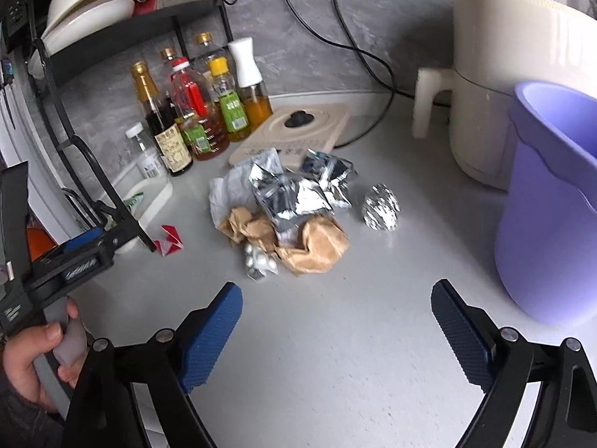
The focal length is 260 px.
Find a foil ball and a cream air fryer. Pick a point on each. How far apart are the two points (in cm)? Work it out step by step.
Foil ball: at (381, 204), depth ≈ 25.9 cm
Cream air fryer: at (511, 35), depth ≈ 16.3 cm
Difference in the image plane ≈ 20.8 cm
Depth difference = 25.9 − 16.3 = 9.6 cm
Straight-line distance = √(difference in the image plane² + depth difference²) = √(20.8² + 9.6²) = 22.9 cm
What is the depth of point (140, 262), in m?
0.295
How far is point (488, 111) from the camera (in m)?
0.237
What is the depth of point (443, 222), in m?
0.276
